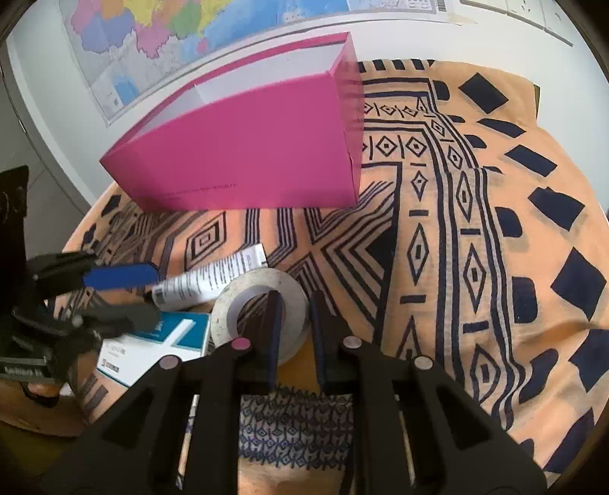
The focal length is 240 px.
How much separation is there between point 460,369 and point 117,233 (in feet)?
1.336

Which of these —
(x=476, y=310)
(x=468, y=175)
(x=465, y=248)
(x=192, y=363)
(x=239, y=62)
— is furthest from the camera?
(x=239, y=62)

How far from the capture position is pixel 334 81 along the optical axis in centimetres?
10.0

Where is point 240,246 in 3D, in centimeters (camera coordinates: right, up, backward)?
(-5.2, 0.0, -18.5)

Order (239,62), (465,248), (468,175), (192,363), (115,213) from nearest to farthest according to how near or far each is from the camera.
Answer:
(192,363) < (465,248) < (468,175) < (239,62) < (115,213)

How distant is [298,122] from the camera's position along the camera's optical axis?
12.5 centimetres

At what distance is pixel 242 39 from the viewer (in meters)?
0.275

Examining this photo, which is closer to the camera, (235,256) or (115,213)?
(235,256)

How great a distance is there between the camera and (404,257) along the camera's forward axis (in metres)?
0.141

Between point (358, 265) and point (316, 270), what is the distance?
2.7 centimetres

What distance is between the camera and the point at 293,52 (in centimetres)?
25.4

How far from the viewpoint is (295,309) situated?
0.121 metres

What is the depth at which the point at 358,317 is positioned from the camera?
0.127 meters

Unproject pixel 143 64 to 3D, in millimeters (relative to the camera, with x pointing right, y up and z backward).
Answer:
(-370, 423, -320)

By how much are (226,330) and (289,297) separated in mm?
42

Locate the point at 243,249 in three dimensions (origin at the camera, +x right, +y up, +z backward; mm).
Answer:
(-48, -1, -182)

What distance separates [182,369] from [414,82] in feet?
1.281

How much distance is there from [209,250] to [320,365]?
6.02 inches

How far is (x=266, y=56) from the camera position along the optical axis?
0.265 meters

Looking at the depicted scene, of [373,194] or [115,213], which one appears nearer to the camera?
[373,194]

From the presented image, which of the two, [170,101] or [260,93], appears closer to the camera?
[260,93]

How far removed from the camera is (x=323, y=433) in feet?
0.295

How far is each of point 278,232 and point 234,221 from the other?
0.051 metres
